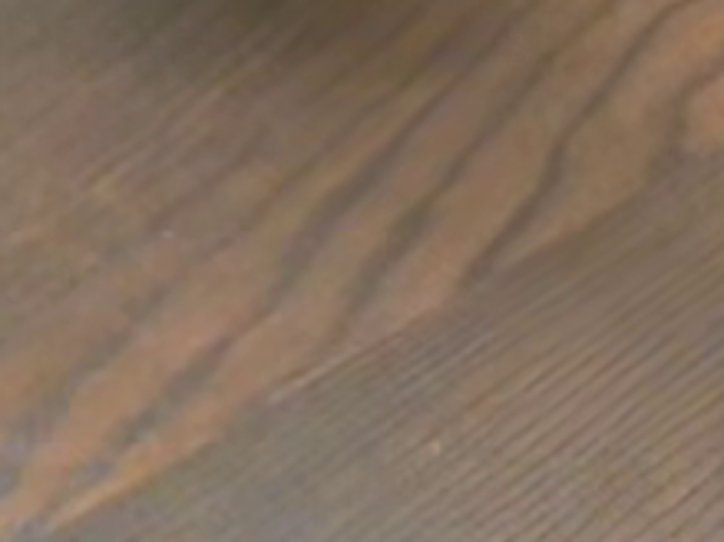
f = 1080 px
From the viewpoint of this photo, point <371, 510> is 0.31 metres away.
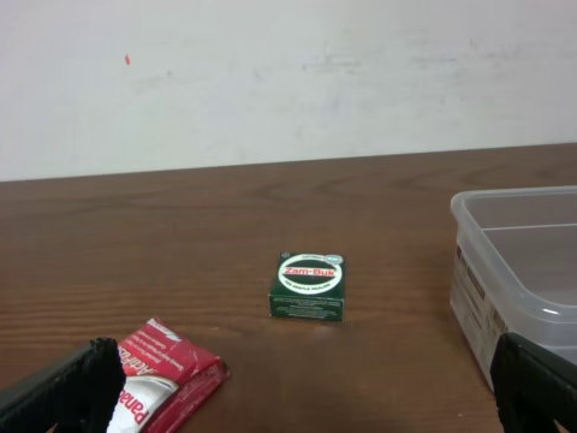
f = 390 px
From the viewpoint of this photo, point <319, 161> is 0.61 metres away.
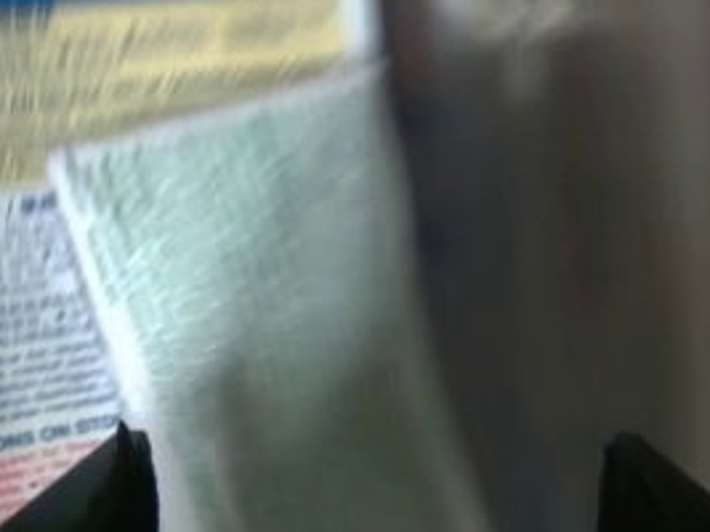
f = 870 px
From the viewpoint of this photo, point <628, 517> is 0.09 metres away.
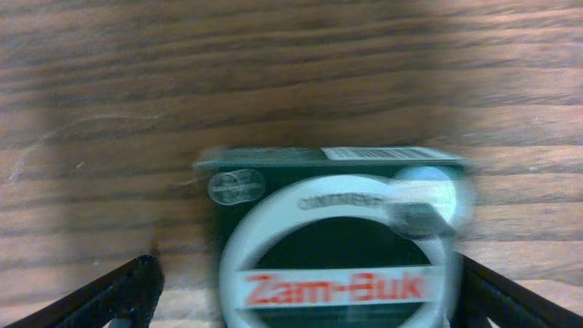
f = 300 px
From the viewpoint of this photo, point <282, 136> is 0.09 metres away.
